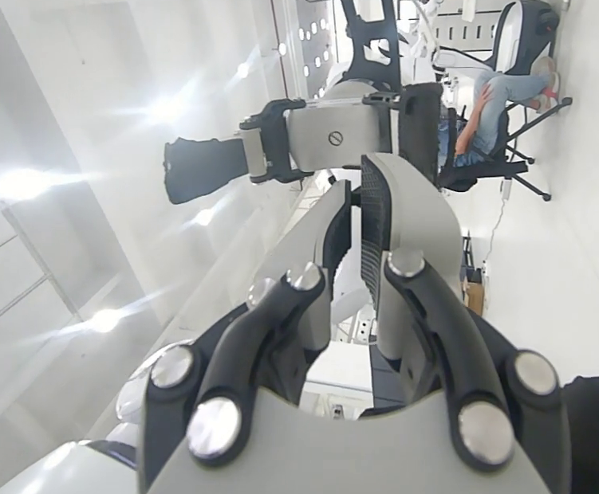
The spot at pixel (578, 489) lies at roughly 0.70 m from the camera.
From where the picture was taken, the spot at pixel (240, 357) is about 0.08 m away.
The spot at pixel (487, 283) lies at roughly 4.05 m from the camera.
